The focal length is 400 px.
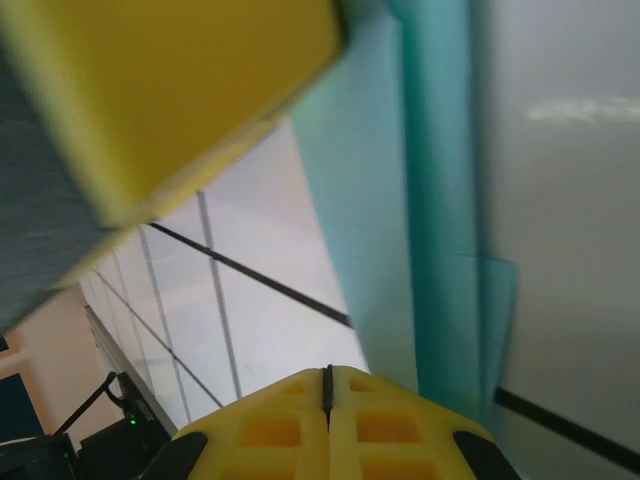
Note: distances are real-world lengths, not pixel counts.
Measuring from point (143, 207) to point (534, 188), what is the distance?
0.188 feet

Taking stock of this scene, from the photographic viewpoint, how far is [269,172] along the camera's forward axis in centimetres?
11.8

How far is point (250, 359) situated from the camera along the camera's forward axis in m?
0.171

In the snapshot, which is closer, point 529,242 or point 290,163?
point 529,242

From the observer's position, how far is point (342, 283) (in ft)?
0.334

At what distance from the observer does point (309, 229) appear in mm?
111

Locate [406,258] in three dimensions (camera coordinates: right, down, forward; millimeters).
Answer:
(17, 3, 79)

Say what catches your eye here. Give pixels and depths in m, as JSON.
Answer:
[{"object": "paper", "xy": [400, 200], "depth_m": 0.077}]

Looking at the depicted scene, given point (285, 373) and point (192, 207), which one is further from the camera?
point (192, 207)

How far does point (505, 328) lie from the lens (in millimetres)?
72

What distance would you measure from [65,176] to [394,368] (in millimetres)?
77

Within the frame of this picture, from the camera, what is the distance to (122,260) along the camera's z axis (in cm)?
31.5

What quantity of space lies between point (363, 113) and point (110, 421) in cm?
81.0

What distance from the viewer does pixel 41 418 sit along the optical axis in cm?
64.5

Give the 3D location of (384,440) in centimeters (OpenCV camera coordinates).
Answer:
(1.2, 3.6, 7.2)

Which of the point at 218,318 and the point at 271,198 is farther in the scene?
the point at 218,318

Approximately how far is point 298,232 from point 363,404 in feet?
0.187

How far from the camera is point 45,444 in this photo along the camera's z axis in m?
0.378
